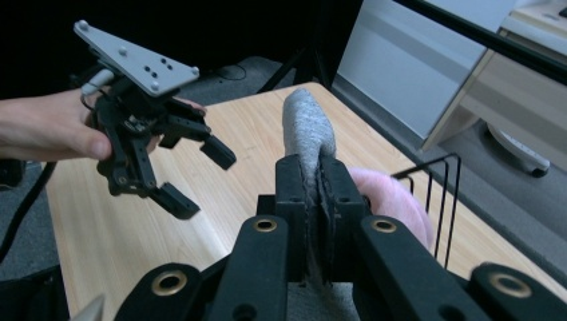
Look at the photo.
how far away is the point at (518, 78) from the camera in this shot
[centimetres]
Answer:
Around 116.1 cm.
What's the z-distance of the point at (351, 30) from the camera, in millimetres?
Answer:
Around 1414 mm.
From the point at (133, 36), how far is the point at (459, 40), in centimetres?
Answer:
Around 145.4 cm.
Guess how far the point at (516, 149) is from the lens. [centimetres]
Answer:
Around 159.0 cm.
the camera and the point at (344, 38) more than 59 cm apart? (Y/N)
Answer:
Y.
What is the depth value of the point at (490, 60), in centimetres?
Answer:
Around 122.2 cm.
